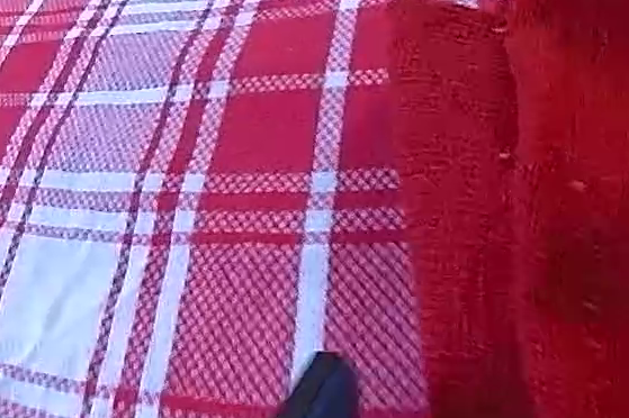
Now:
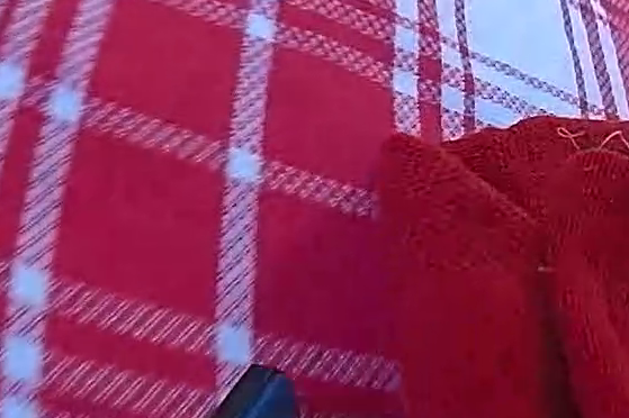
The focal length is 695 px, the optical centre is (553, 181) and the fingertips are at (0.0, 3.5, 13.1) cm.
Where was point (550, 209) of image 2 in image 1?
out of view
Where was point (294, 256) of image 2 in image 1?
[369, 118]
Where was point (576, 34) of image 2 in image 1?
out of view
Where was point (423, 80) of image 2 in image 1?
out of view
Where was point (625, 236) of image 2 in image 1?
out of view
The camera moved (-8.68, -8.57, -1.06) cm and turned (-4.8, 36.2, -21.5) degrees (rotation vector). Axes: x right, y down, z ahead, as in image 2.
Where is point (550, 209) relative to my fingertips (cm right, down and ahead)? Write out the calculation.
Same point in image 1: out of view, so can't triangulate
Depth by eye ≈ 14.7 cm
Right of the camera = (x − centre x) × depth ÷ focal length = (550 − 553) × 14.7 ÷ 695 = -0.1 cm
Down from the camera = (y − centre y) × depth ÷ focal length = (209 − 181) × 14.7 ÷ 695 = 0.6 cm
Offset = (right, down, depth) − fingertips = (-0.1, 0.6, 14.7) − (0.0, 3.5, 13.1) = (-0.1, -2.9, 1.6) cm
Between the fingers? no
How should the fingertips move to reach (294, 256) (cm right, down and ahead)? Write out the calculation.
Same point in image 1: (369, 118)
Lens distortion: large, but it has little effect on this depth
Corrected for the turn = (369, 118) rotated by (4.8, -36.2, 21.5) degrees = (-218, -200)
Disparity in x = -218 − 294 = -512 px
Pixels from centre = -218 − 553 = -771 px
Depth = (focal length × move right − pixels from centre × move ahead) ÷ disparity = (695 × (-8.68) − (-771) × (-1.06)) ÷ (-512) = (-6032.6 − 817.26) ÷ (-512) = -6849.86 ÷ (-512) = 13.4 cm
Right of the camera ≈ -5.3 cm
Down from the camera ≈ 1.5 cm
Offset = (right, down, depth) − fingertips = (-5.3, 1.5, 13.4) − (0.0, 3.5, 13.1) = (-5.3, -2.0, 0.3) cm
Between the fingers? no
